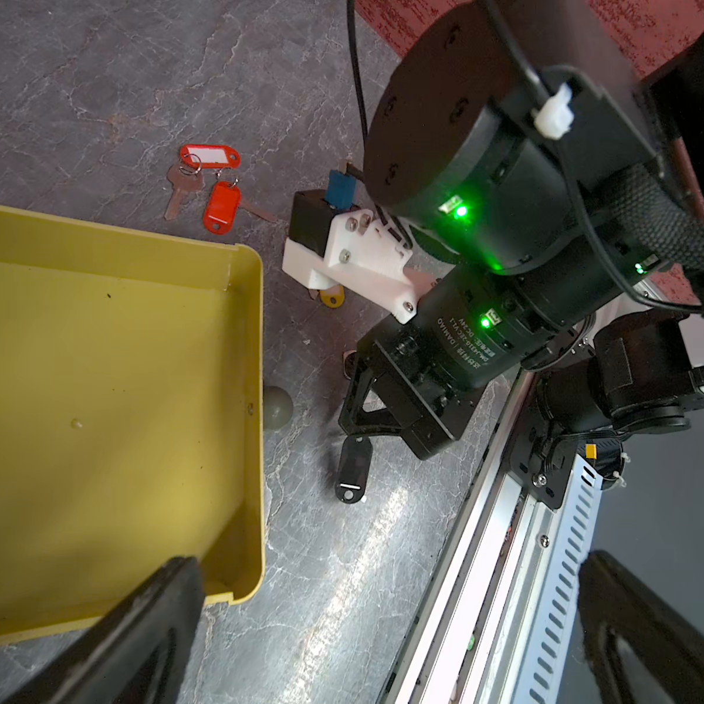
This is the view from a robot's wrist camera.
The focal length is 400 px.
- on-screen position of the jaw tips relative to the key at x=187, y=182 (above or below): below
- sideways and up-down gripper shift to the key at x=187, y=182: left: 0.165 metres, up: 0.055 metres
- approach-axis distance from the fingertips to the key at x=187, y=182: 0.287 metres
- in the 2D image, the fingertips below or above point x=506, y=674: above
